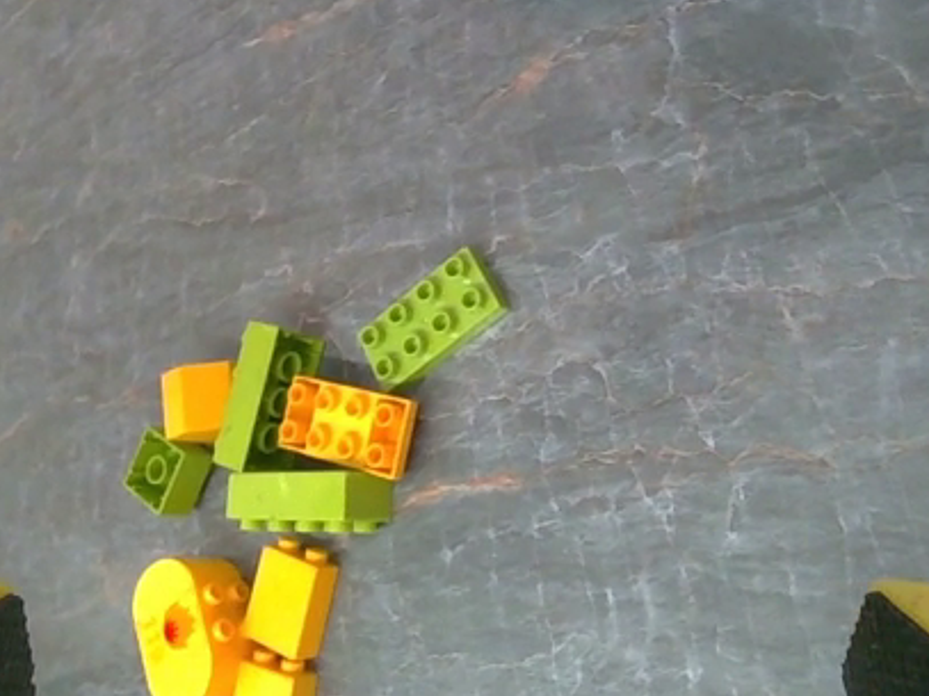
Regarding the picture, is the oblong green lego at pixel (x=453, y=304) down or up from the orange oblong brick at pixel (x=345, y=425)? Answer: up
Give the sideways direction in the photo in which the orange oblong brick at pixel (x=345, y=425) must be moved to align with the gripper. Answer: right
